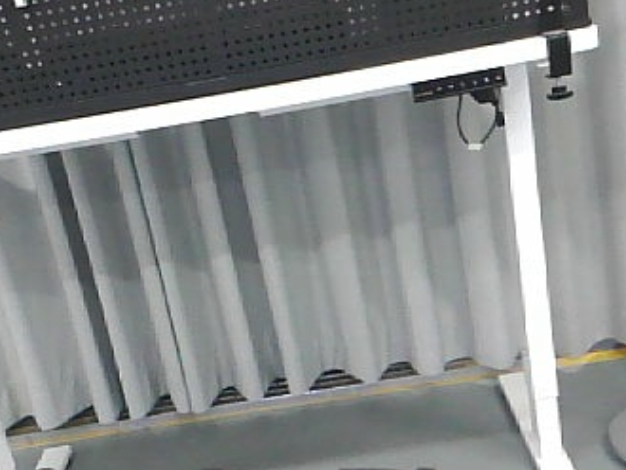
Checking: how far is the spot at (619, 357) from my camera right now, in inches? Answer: It's 86 inches away.
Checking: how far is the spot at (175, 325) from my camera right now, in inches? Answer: It's 84 inches away.
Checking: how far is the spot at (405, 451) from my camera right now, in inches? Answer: It's 77 inches away.
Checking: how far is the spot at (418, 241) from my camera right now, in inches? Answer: It's 83 inches away.
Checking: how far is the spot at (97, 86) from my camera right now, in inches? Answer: It's 52 inches away.
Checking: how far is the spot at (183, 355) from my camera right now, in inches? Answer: It's 85 inches away.
